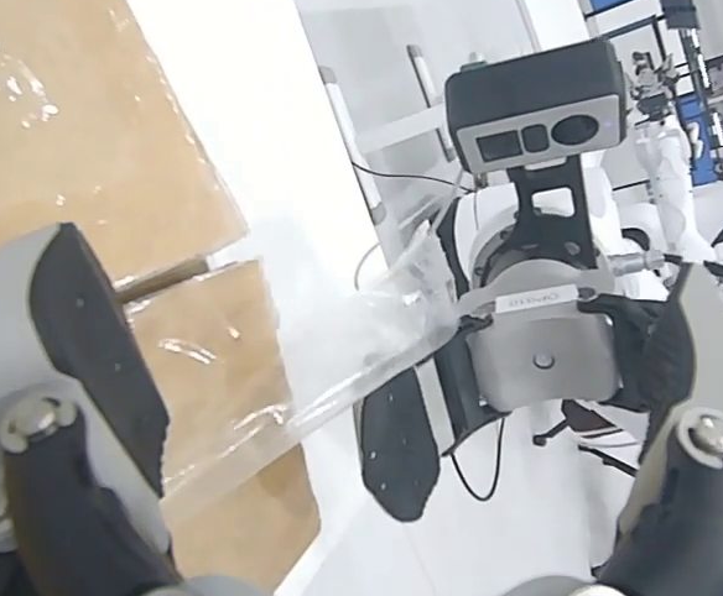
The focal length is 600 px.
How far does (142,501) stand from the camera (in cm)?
9.0

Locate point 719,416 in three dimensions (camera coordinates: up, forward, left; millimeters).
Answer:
(-16, 80, -49)

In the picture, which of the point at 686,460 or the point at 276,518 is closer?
the point at 686,460

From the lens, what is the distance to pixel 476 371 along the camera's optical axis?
0.244m

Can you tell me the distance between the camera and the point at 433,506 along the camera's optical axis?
1.895 m

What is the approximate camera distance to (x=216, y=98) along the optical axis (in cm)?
46.7

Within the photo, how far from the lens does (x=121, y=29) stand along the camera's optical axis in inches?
7.79

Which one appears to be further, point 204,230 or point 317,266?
point 317,266

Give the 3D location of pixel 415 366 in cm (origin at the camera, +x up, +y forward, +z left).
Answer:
(-2.6, 23.4, -2.1)

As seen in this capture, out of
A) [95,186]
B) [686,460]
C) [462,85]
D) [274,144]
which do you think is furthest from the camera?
[274,144]

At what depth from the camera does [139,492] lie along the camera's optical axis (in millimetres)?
90

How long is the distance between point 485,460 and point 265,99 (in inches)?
77.29

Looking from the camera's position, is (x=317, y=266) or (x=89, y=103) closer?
(x=89, y=103)

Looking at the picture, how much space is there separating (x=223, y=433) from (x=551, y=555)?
273.2 cm

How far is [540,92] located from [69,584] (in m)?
0.203

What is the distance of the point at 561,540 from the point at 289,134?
2661 millimetres

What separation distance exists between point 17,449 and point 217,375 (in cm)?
13.3

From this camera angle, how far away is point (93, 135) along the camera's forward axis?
0.589 feet

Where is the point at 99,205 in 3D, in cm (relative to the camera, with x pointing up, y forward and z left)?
(2.7, 17.5, 7.8)

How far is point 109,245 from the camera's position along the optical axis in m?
0.174

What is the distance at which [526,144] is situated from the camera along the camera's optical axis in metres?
0.224

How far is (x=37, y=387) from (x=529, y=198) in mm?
248

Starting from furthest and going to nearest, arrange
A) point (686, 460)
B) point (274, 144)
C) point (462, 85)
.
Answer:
point (274, 144) > point (462, 85) > point (686, 460)
